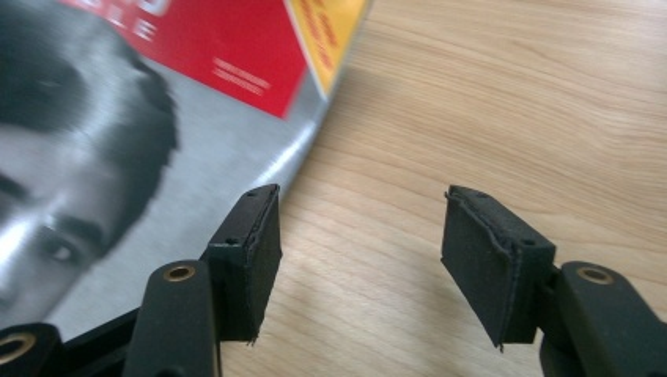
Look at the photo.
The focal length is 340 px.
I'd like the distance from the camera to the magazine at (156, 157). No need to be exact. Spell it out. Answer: fourteen centimetres
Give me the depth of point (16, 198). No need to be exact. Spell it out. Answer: fourteen centimetres
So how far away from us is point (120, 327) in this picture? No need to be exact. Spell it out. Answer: six centimetres
